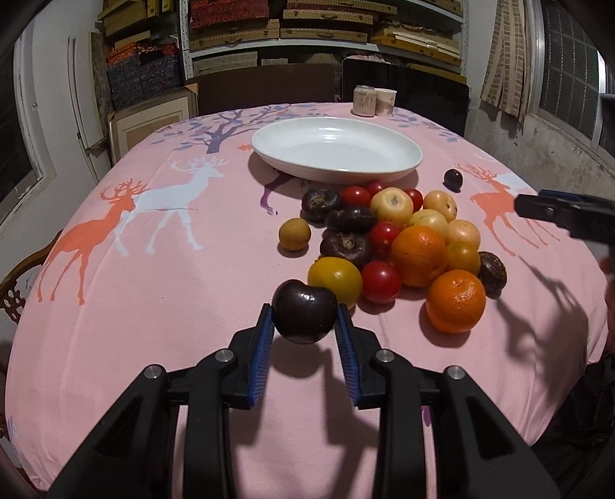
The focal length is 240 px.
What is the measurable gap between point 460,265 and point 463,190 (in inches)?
8.29

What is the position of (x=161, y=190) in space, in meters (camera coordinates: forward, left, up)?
(0.279, 0.200, 0.082)

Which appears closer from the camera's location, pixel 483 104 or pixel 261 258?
pixel 261 258

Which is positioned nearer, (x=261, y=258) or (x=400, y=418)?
(x=400, y=418)

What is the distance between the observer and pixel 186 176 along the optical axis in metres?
0.308

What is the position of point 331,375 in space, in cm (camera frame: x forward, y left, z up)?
(12.7, -1.5, -7.4)

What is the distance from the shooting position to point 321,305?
107 mm

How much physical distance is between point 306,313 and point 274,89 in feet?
4.815

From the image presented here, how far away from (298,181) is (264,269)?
0.146 m

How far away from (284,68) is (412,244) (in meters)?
1.443

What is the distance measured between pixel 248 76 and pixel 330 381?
1.509 metres

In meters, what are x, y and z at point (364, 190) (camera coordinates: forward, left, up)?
(0.236, -0.058, 0.061)

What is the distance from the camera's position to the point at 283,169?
0.888 feet

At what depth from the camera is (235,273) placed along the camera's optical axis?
184 mm

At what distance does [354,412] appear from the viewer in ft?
0.358

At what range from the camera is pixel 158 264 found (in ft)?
0.609

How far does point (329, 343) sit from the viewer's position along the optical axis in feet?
0.470

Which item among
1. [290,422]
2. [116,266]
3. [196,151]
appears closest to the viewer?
[290,422]

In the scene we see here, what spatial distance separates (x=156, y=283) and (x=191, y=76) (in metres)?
1.502

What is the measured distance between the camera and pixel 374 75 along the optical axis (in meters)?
1.112

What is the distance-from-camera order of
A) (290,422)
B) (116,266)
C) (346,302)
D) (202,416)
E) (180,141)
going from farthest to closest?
(180,141) > (116,266) > (346,302) > (290,422) > (202,416)

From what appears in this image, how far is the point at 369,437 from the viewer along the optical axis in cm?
9.6

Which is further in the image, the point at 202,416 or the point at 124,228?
the point at 124,228
